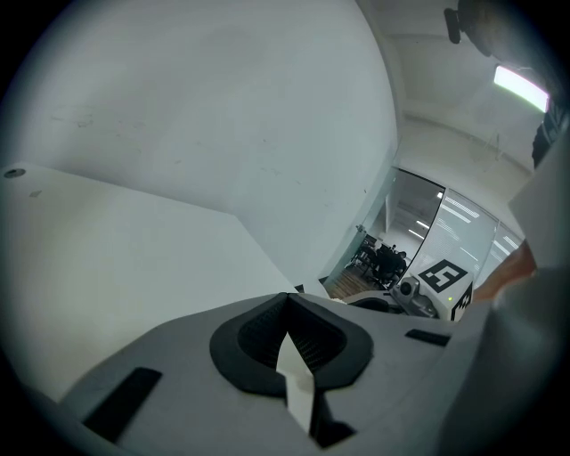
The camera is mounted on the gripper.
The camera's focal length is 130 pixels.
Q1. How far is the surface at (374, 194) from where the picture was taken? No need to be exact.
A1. 1.6 metres

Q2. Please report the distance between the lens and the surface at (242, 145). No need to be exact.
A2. 0.4 metres

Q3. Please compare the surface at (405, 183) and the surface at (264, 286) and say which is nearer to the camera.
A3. the surface at (264, 286)

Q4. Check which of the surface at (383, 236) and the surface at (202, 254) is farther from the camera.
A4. the surface at (383, 236)

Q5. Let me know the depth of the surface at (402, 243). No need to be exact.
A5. 2.9 metres

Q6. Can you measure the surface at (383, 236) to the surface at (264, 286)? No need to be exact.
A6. 4.2 metres

